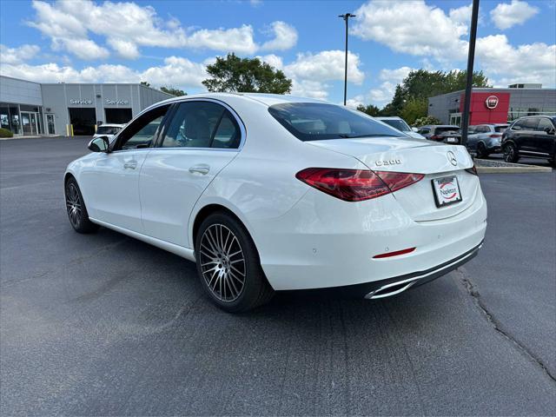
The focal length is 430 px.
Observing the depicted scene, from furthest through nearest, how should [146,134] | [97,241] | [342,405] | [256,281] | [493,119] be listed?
1. [493,119]
2. [97,241]
3. [146,134]
4. [256,281]
5. [342,405]

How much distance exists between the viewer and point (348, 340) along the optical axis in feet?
9.47

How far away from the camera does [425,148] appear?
2824 mm

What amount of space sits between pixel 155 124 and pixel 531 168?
13310 millimetres

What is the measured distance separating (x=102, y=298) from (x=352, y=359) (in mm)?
2150

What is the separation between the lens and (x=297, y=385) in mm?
2406

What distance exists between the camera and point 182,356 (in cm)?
270

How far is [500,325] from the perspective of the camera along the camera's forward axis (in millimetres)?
3109

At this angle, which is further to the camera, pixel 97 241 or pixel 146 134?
pixel 97 241

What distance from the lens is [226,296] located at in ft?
10.7

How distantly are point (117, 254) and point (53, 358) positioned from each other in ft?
7.01

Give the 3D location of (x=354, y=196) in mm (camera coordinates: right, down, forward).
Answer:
(439, -67, 2447)

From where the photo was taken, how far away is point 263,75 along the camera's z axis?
4941 centimetres

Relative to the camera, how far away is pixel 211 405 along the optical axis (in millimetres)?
2242

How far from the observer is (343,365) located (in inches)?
102

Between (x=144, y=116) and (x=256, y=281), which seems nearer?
(x=256, y=281)

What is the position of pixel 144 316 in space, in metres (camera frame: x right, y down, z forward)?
(-1.01, 0.82, 3.26)

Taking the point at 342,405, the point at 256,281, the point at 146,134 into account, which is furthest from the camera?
the point at 146,134

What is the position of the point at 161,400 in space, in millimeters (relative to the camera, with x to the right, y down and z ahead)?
(-624, 1023, 2289)

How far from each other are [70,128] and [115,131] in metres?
30.1

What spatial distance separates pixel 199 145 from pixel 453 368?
2456 mm

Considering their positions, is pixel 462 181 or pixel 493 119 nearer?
pixel 462 181

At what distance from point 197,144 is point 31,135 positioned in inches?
2086
